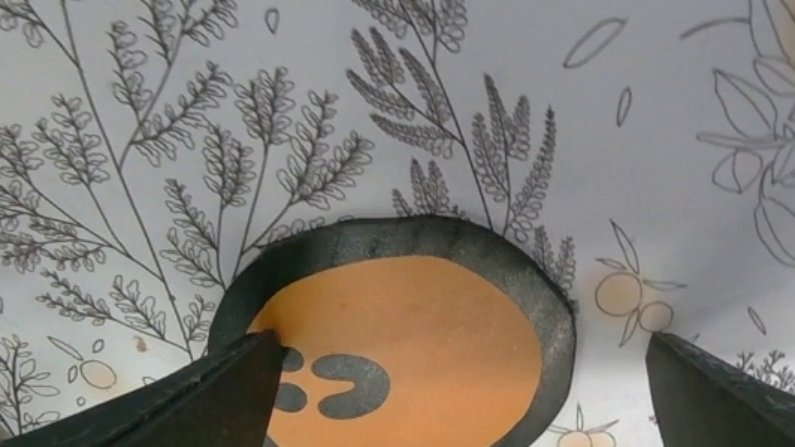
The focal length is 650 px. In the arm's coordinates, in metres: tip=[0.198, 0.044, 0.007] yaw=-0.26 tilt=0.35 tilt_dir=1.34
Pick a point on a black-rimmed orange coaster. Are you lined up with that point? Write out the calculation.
Black-rimmed orange coaster: pixel (417, 314)
Going straight down, the gripper lands at: (461, 343)
Error right in the picture: about -0.010 m
Error up in the picture: about 0.008 m
Picture right, in the arm's axes = (cos(yaw), sin(yaw)) = (cos(-0.26), sin(-0.26)) = (0.966, -0.257)
Picture up, in the arm's axes = (-sin(yaw), cos(yaw)) = (0.257, 0.966)
Move = error right * picture right + error up * picture up = -0.010 * (0.966, -0.257) + 0.008 * (0.257, 0.966) = (-0.008, 0.010) m
Goal = tip + move = (0.198, 0.044) + (-0.008, 0.010) = (0.190, 0.054) m
Length of the move = sqrt((-0.008)^2 + 0.010^2) = 0.013 m
Lined up (within 0.02 m)? 0.013 < 0.02, so yes
